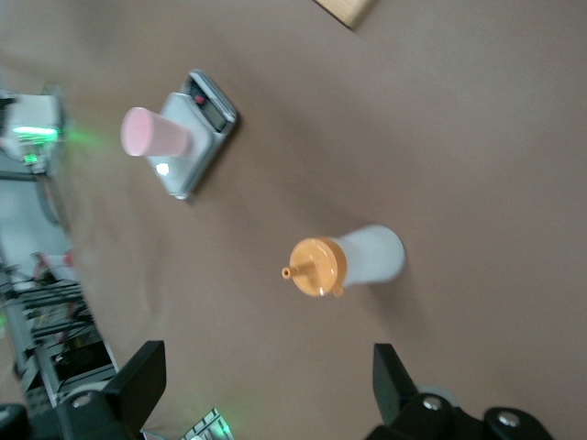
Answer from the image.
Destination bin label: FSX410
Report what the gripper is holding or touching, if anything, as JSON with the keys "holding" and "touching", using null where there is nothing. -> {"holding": null, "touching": null}
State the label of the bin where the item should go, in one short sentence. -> The item should go in the bin labelled FSX410.
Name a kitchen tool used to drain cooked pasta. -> A colander
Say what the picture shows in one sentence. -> A brownish surface seen from above holds a pink cup on a digital scale and a white bottle with an orange cap, with black gripper fingers at the bottom edge and robotic equipment on the left.
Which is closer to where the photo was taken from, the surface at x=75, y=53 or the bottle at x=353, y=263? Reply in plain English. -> The bottle at x=353, y=263.
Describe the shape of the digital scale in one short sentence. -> The digital scale is a flat rectangle with rounded corners.
